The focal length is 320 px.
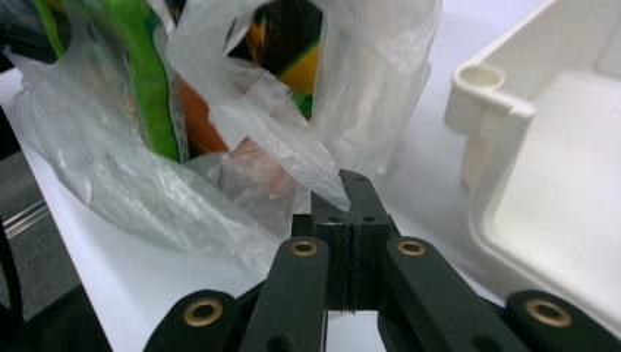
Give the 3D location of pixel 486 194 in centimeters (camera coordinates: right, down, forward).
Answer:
(7.4, 0.8, 13.2)

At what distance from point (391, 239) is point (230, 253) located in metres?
0.100

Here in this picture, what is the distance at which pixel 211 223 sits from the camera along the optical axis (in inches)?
5.71

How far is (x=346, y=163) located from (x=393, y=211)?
0.064 meters

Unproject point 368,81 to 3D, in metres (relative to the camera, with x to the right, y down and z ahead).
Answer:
(0.021, -0.034, 0.114)

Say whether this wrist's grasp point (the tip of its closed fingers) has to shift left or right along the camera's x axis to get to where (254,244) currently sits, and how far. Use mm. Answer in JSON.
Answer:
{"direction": "left", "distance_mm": 34}

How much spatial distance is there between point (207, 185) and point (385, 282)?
94 millimetres

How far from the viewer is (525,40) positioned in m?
0.156

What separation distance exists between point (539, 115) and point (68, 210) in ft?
1.076

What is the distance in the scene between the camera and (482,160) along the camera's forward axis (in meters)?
0.145

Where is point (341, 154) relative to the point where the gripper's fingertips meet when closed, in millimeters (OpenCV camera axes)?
(4, -15, 18)

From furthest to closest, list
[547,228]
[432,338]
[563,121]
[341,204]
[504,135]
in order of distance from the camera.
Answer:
[563,121] → [547,228] → [504,135] → [341,204] → [432,338]

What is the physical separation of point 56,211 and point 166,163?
0.126m

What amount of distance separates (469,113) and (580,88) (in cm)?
16.5

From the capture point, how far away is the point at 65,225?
207 mm

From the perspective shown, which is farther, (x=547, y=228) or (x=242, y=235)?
(x=547, y=228)

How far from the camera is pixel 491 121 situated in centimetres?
12.3

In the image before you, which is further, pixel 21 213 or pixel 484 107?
pixel 21 213

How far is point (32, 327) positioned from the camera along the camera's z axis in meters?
0.324

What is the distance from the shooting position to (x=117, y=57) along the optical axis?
13.0 centimetres

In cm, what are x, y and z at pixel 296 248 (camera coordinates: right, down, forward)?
(-0.3, 1.7, 7.3)

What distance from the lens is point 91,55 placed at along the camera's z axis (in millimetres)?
156

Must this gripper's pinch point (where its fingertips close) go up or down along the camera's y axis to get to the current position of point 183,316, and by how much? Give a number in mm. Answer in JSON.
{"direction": "down", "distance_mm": 17}

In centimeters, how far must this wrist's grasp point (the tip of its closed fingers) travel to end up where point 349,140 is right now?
2.7

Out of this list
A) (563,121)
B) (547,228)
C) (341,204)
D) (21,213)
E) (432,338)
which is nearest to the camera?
(432,338)

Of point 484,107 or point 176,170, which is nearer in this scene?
point 484,107

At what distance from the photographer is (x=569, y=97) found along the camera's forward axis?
0.730 feet
